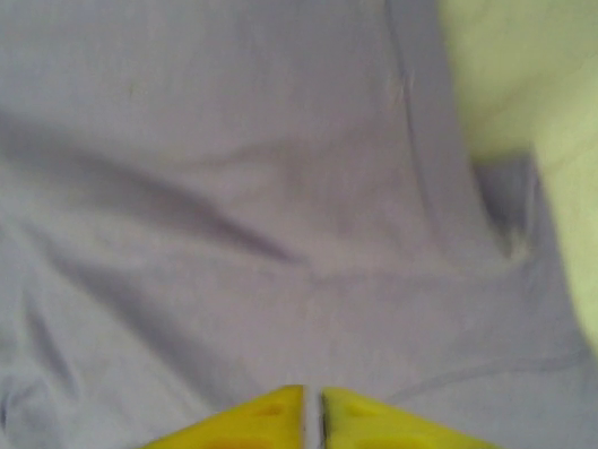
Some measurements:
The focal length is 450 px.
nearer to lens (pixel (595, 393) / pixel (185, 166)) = pixel (595, 393)
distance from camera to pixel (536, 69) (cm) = 14.2
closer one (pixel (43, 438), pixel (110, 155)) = pixel (110, 155)
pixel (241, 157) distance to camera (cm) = 19.0
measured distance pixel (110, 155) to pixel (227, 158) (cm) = 6.6
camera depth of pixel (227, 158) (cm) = 19.3
